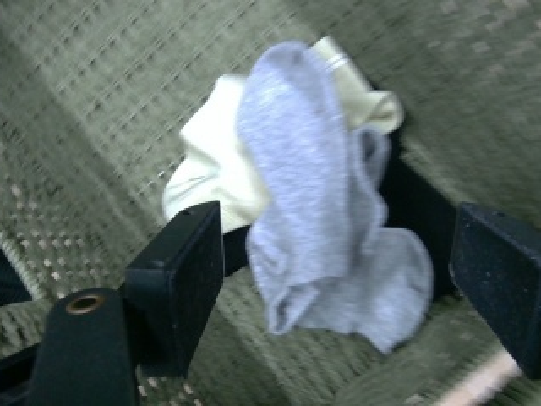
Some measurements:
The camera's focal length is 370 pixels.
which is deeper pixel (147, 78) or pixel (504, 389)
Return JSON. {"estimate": "pixel (147, 78)"}
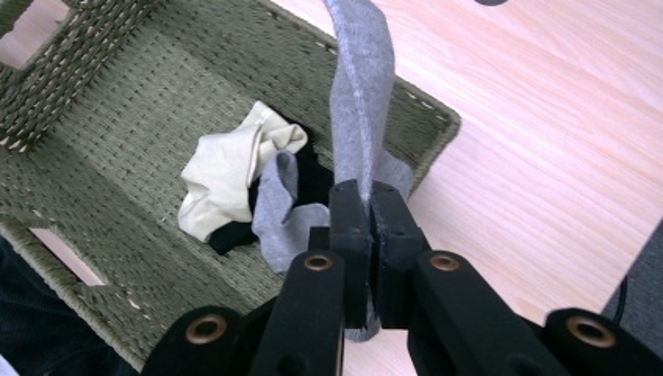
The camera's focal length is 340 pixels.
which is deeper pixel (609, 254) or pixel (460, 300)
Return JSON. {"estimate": "pixel (609, 254)"}
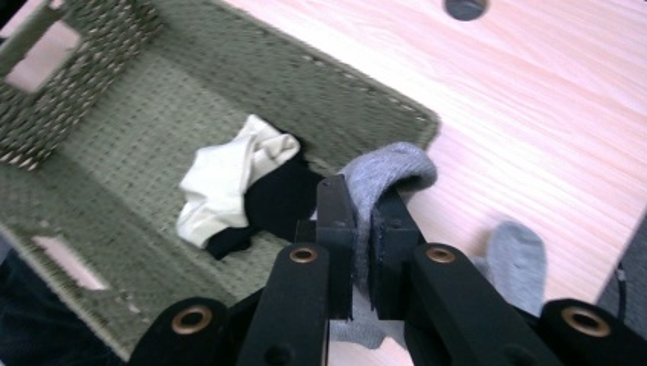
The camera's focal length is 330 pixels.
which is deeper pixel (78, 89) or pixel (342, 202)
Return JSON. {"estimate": "pixel (78, 89)"}
